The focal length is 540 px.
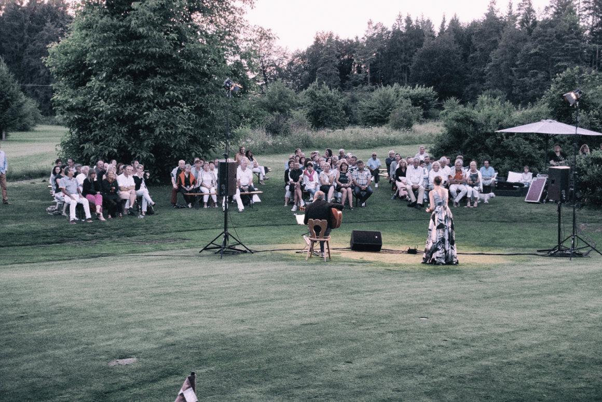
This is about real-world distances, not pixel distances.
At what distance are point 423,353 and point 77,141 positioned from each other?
731 inches

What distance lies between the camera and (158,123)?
19.0 metres

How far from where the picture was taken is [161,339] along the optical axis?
510 cm

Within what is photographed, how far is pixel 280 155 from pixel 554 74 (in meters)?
47.4

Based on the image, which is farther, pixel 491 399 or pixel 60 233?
pixel 60 233

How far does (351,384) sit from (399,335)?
120cm

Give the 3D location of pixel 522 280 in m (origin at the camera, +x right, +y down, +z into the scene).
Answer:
(3.25, 1.17, 7.93)

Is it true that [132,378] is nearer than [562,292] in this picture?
Yes

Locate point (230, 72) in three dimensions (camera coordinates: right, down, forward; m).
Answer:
(-2.79, -5.07, 21.28)

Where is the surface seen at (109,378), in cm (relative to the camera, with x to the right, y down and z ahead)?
(-151, 140, 425)

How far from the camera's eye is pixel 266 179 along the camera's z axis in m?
21.0

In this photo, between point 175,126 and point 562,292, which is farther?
point 175,126

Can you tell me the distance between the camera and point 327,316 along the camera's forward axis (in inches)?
232

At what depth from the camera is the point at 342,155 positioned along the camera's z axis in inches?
789

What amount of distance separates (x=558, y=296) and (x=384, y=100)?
49487 mm

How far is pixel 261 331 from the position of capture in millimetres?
5391

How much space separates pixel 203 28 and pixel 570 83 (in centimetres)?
1588

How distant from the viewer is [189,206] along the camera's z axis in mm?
16422

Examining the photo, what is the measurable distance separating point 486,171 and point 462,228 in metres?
5.09

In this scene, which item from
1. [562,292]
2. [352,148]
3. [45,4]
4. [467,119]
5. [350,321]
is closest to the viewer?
[350,321]

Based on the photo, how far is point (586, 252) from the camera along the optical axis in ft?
34.5

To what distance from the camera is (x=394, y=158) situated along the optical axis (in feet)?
63.8

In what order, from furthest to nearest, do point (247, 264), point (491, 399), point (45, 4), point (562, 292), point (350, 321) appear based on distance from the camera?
point (45, 4), point (247, 264), point (562, 292), point (350, 321), point (491, 399)
